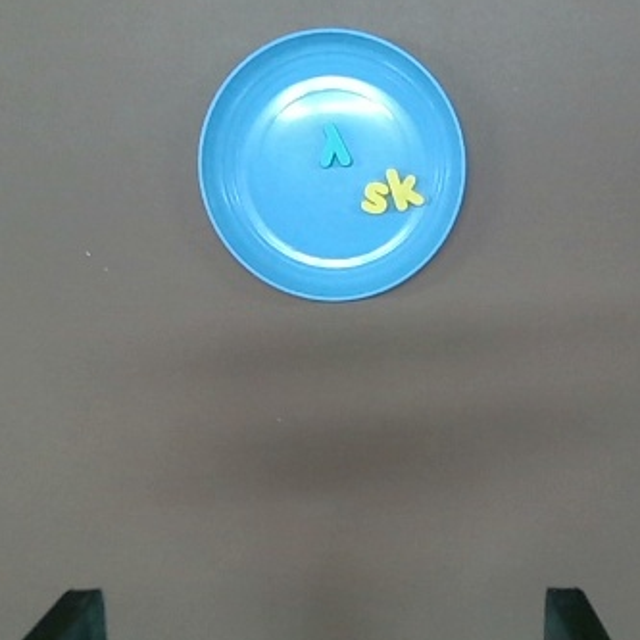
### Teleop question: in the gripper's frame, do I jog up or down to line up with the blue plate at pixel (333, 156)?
up

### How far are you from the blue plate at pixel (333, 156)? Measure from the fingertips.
44 cm

